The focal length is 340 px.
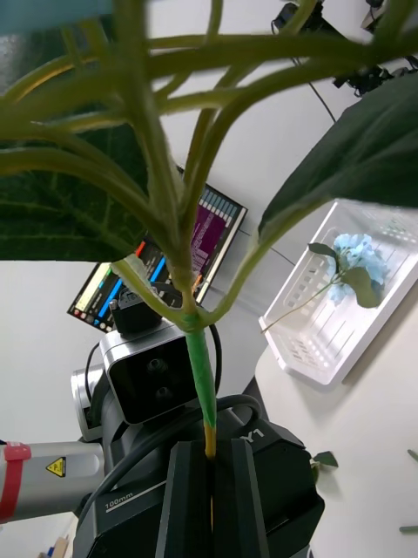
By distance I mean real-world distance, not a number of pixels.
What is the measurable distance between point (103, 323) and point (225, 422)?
1.914m

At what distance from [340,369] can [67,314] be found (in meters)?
1.770

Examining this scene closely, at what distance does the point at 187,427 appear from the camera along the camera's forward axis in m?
0.188

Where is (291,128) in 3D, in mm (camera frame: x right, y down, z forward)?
(525, -919, 2064)

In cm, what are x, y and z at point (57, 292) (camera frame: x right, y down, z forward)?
(-87.3, 7.3, 201.9)

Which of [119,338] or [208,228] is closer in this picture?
[119,338]

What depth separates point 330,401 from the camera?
26.28 inches

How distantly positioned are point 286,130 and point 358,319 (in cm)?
169.7

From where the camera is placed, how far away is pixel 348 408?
2.020 feet

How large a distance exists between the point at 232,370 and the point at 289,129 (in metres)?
1.706

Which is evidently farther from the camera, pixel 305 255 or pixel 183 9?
pixel 183 9

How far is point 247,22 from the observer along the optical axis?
1.850 m

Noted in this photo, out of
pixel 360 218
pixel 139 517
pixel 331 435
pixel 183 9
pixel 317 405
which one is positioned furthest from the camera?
pixel 183 9

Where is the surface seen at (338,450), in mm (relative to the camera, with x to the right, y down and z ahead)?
(233, 296, 590)

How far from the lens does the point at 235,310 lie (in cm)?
239.8

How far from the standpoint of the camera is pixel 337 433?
610 mm

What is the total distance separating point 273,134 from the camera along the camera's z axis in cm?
206.4

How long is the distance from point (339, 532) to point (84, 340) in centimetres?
185.8

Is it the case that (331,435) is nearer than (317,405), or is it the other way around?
(331,435)

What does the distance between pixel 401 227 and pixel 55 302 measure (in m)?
1.887

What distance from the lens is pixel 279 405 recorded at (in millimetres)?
824

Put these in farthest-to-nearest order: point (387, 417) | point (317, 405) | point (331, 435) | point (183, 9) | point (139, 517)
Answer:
point (183, 9) → point (317, 405) → point (331, 435) → point (387, 417) → point (139, 517)

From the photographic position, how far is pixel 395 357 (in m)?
0.573
